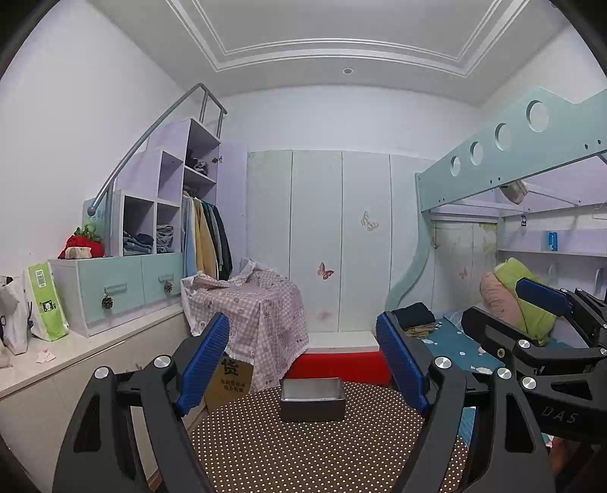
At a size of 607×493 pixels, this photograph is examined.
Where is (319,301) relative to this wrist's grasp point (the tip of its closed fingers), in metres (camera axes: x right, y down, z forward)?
(0.116, 0.342, 1.713)

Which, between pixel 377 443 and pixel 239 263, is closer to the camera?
pixel 377 443

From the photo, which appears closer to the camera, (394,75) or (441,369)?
(441,369)

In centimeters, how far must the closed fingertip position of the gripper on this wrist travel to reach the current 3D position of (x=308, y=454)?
40.4

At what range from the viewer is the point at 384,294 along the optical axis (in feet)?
5.907

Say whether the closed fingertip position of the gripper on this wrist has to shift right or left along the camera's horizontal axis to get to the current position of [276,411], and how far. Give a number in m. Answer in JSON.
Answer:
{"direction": "left", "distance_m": 0.068}

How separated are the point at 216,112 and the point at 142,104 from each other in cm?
83.6

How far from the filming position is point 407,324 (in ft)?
4.956

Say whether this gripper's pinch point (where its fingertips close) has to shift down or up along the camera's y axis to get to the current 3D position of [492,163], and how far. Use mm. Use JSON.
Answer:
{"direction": "up", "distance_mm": 446}

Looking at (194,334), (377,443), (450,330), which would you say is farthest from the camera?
(450,330)

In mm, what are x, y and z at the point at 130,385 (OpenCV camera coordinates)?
(-70, 53, 64)

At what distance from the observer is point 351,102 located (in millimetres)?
1779

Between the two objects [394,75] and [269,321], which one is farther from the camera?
[394,75]

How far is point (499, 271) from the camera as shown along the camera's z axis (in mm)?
1237

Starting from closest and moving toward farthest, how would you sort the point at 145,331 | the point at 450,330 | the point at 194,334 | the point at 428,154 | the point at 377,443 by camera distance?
the point at 377,443, the point at 145,331, the point at 194,334, the point at 450,330, the point at 428,154

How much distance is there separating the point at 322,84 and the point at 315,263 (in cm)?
167.6

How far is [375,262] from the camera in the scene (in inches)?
70.80

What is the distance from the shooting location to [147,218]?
1.036 m

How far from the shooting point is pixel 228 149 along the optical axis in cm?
177.2

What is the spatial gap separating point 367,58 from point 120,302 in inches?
91.32

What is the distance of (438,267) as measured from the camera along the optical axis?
1743 mm

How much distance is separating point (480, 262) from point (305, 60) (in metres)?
2.327

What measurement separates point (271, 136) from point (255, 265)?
111.4 cm

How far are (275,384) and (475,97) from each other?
10.101 ft

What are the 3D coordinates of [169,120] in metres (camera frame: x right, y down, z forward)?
(-1.150, -1.132, 1.505)

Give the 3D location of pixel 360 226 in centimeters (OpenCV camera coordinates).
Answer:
(43.8, -21.8, 179.9)

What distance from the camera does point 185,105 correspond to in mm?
1695
